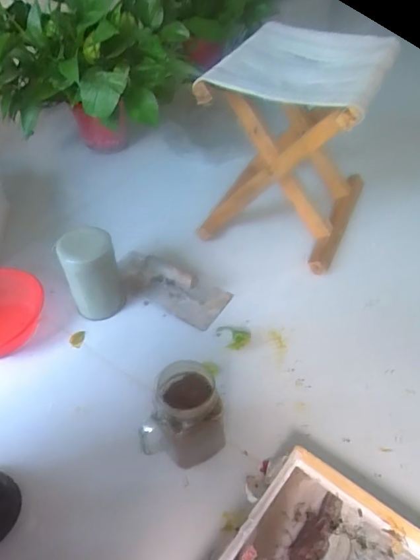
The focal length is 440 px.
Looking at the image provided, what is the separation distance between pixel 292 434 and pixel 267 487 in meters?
0.09

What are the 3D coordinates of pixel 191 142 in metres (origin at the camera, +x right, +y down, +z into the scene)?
(-0.050, -0.367, 1.174)

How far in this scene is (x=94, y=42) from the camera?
91.2cm

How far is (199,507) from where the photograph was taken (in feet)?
1.75

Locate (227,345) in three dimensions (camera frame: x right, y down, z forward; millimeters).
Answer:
(27, 103, 686)

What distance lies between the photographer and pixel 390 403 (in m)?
0.62

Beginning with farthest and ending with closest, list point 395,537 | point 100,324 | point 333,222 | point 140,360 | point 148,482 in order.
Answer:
point 333,222, point 100,324, point 140,360, point 148,482, point 395,537

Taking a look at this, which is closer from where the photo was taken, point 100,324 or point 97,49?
point 100,324

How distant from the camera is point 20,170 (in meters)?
1.14

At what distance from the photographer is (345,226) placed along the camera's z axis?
868 mm

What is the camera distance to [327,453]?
0.57 m

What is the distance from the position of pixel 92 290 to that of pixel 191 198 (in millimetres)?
544

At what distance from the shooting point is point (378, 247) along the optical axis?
2.842 ft

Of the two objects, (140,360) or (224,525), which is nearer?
(224,525)

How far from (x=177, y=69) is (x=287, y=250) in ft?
1.54

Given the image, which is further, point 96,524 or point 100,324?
point 100,324

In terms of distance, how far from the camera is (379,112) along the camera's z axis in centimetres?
111.7

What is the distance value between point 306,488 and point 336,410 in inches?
4.85

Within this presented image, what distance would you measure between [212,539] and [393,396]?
1.045ft

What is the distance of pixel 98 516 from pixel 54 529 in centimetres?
5.1

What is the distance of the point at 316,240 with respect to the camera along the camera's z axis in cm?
85.1

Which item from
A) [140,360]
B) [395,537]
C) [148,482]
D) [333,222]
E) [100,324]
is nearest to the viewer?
[395,537]

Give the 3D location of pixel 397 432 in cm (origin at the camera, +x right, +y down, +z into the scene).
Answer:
(25.3, 20.6, 59.1)
